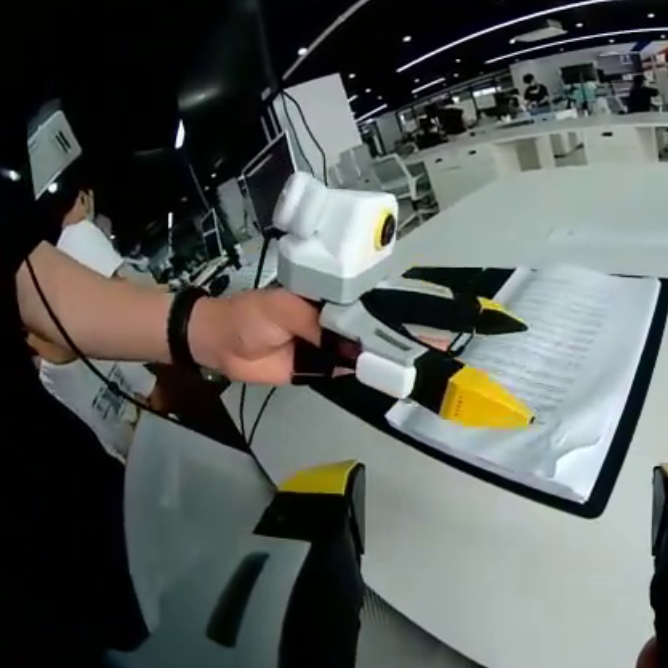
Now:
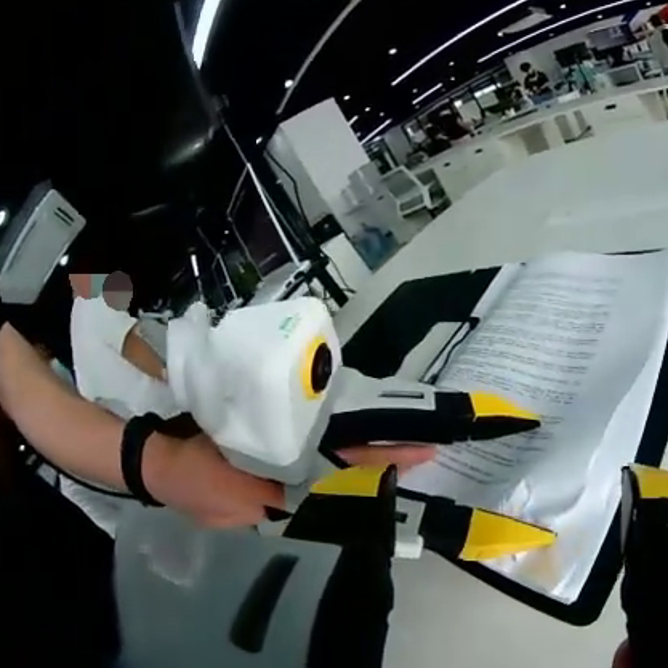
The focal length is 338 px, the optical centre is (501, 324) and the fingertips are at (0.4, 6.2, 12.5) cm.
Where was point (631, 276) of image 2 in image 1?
[621, 294]
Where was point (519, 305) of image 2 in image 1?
[531, 301]
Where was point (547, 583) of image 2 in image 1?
[555, 485]
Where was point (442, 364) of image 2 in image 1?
[465, 339]
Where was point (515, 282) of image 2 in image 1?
[527, 283]
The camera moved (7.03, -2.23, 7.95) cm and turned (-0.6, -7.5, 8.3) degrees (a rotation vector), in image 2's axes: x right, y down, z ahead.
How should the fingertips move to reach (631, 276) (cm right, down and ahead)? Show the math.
Match in image 1: (621, 294)
Lens distortion: small
With the camera's turn undone = (621, 294) rotated by (0.6, 7.5, -8.3) degrees = (667, 267)
Shift in x = 667 − 631 = 36 px
Pixels from centre = 667 − 501 = 166 px
Depth = (focal length × move right − pixels from centre × move ahead) / shift = (338 × 7.03 − 166 × 7.95) / 36 = (2376.14 − 1319.7) / 36 = 1056.44 / 36 = 29.3 cm
Right of the camera ≈ 12.0 cm
Down from the camera ≈ -4.5 cm
From the fingertips = (right, down, depth) − fingertips = (12.0, -4.5, 29.3) − (0.4, 6.2, 12.5) = (11.6, -10.7, 16.8) cm
Is that point where the fingertips would close? no
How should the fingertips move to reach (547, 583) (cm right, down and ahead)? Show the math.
Match in image 1: (555, 485)
Lens distortion: too large to triangulate
Depth ≈ 13.2 cm
Right of the camera ≈ 2.3 cm
Down from the camera ≈ 13.0 cm
From the fingertips = (right, down, depth) − fingertips = (2.3, 13.0, 13.2) − (0.4, 6.2, 12.5) = (1.9, 6.8, 0.7) cm
Is that point where the fingertips would close? no
